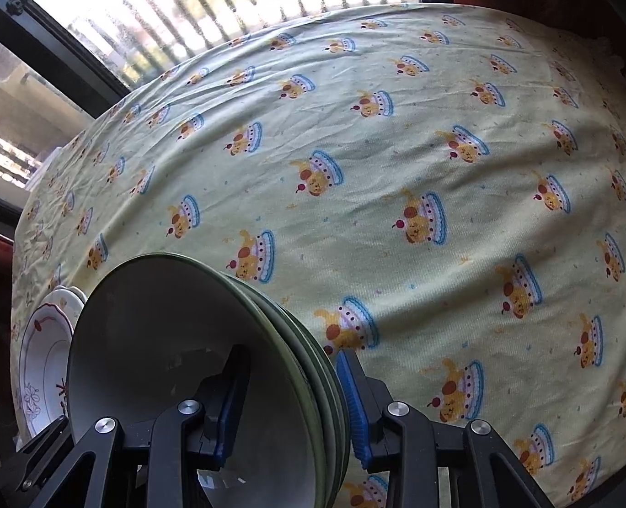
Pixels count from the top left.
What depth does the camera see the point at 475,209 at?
Its depth is about 7 inches.
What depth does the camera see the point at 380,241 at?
Its depth is about 7 inches.
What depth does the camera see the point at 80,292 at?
Its depth is about 7 inches.
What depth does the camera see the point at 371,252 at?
Its depth is about 7 inches.
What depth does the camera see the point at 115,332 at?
Its depth is about 4 inches.
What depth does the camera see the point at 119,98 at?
Its depth is about 19 inches.
